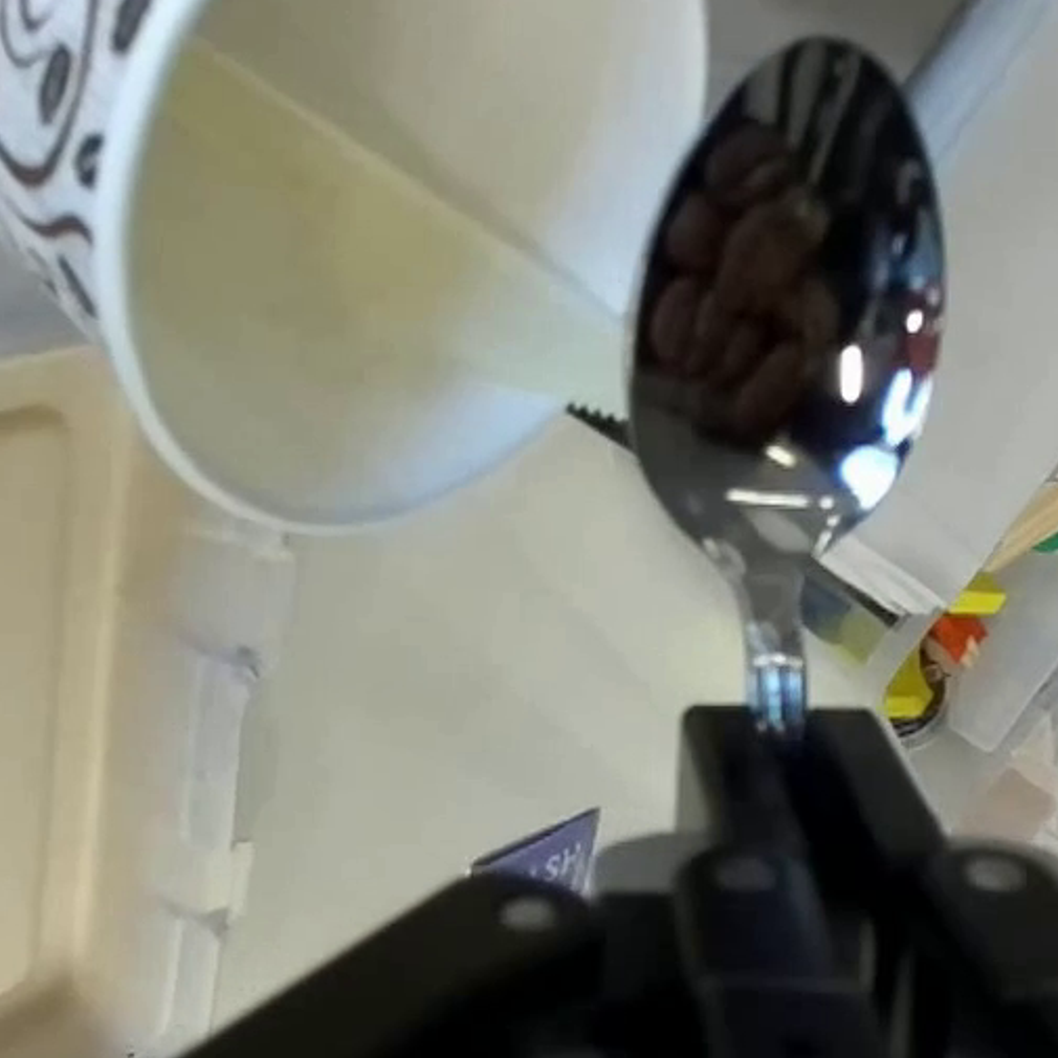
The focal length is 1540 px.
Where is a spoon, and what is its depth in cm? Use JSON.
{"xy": [792, 279], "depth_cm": 15.8}
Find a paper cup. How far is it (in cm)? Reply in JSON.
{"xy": [141, 49], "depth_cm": 14.7}
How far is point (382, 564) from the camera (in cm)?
40.0
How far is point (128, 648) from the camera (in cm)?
34.1
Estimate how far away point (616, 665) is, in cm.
51.6
